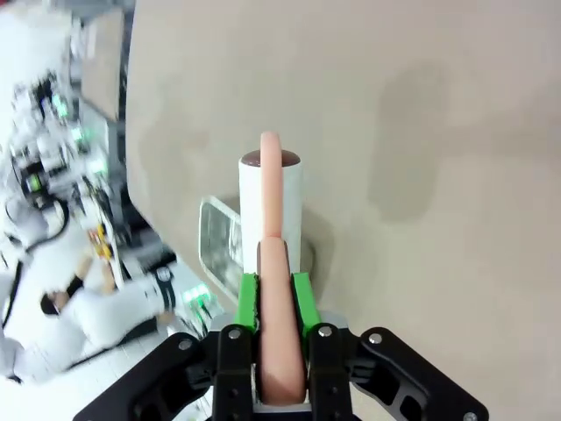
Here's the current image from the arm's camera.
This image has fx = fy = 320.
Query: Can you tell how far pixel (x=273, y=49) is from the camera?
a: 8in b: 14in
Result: b
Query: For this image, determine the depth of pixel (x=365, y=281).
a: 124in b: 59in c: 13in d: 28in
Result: c
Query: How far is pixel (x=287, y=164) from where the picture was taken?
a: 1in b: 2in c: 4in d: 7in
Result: d
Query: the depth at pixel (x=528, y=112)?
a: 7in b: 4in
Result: a
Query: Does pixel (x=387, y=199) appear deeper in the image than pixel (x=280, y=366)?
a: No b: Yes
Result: b
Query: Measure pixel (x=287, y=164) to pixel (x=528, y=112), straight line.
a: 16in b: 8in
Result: b
